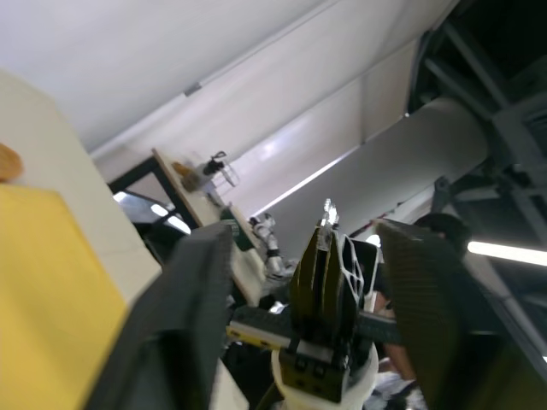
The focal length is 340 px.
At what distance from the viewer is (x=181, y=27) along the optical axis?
98.2 cm

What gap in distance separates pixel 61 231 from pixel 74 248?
2.9cm

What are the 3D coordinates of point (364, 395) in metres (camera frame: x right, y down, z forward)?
(0.051, 0.108, 0.183)

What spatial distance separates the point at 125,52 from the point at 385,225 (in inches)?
40.74

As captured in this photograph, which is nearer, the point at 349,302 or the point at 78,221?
the point at 349,302

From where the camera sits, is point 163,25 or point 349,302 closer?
point 349,302

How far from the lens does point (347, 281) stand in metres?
0.142

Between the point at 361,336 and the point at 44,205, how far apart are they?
0.442m

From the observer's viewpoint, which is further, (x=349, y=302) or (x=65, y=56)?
(x=65, y=56)

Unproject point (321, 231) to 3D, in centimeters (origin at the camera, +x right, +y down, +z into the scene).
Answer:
(1.9, 1.1, 13.0)

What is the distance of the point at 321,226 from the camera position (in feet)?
0.428

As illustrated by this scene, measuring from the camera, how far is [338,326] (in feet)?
0.497

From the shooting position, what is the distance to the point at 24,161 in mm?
474

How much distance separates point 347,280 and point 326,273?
1.3cm

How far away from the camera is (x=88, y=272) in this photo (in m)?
0.437

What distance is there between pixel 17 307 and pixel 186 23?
92.9 cm

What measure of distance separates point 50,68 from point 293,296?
3.144 feet

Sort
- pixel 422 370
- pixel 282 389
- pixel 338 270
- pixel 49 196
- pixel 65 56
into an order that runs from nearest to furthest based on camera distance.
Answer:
pixel 422 370 → pixel 338 270 → pixel 282 389 → pixel 49 196 → pixel 65 56

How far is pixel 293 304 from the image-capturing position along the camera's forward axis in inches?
6.01

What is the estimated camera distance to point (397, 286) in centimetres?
8.9

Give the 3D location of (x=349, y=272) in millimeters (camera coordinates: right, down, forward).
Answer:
(34, 31, 147)

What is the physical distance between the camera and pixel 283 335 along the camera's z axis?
16.3 cm

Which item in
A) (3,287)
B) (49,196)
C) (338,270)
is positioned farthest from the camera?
(49,196)
